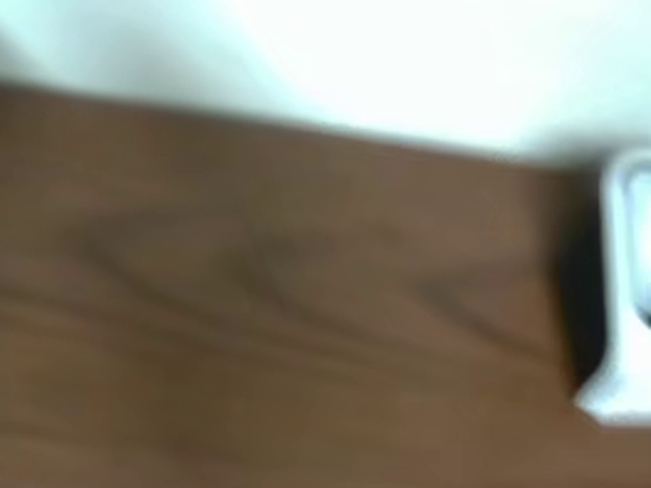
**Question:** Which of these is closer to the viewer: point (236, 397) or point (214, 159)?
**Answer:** Point (236, 397) is nearer.

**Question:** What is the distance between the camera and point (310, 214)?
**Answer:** The camera is 46.7 centimeters from point (310, 214).

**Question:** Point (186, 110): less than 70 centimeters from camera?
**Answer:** Yes

